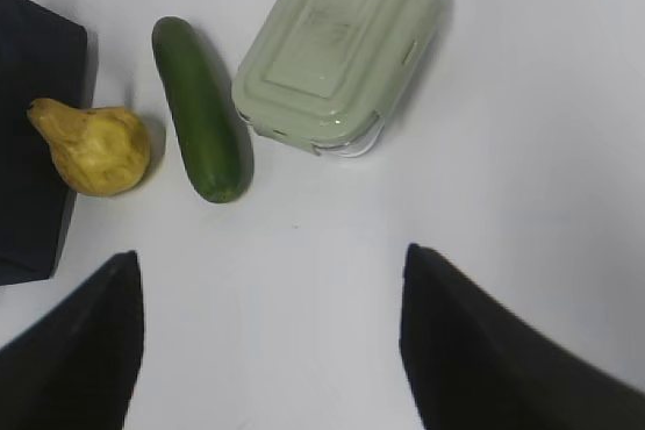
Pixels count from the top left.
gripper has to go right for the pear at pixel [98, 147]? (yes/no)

no

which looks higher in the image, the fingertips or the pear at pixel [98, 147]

the pear at pixel [98, 147]

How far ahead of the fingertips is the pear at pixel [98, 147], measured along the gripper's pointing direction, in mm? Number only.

268

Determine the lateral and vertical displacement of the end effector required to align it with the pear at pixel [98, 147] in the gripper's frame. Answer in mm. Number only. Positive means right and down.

(-114, 75)

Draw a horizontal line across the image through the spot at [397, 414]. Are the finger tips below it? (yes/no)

no

